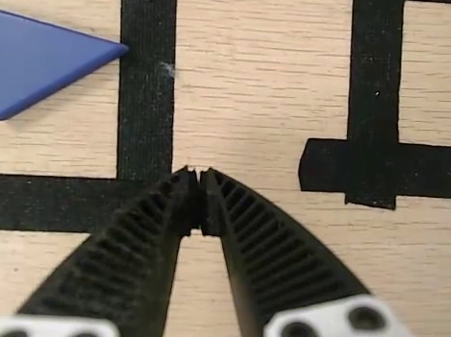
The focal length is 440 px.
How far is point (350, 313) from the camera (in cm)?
7.7
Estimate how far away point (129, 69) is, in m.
0.148
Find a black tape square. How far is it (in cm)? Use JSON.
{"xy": [149, 14], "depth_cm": 14.8}
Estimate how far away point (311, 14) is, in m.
0.153
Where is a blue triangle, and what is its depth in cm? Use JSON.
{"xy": [19, 57], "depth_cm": 13.7}
